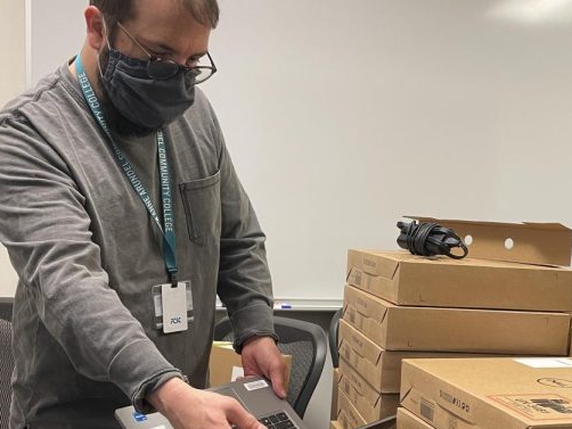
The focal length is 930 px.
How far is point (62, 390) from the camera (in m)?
1.515
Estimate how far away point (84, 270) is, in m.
1.325
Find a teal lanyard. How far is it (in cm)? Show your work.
Location: (135, 179)
Endpoints: (78, 56), (178, 272)
Apparent size = sqrt((178 - 78)^2 + (272 - 56)^2) = 238 px
Actual size: about 40.5 cm
Distance = focal length * actual size / apparent size = 930 * 40.5 / 238 = 158.3 cm
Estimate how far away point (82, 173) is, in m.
1.454
